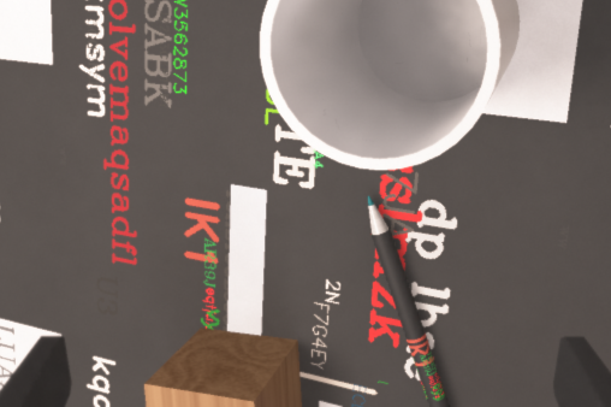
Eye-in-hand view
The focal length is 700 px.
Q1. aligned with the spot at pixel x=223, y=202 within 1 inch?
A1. No

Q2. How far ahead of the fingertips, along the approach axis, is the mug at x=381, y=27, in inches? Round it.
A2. Approx. 7 inches.

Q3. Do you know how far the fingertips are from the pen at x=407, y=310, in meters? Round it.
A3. The pen at x=407, y=310 is 0.18 meters away.

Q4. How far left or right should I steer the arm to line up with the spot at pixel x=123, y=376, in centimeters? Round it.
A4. Approximately 10 centimeters to the left.

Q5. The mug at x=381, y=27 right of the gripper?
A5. Yes

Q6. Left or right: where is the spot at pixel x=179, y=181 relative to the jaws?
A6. Left.

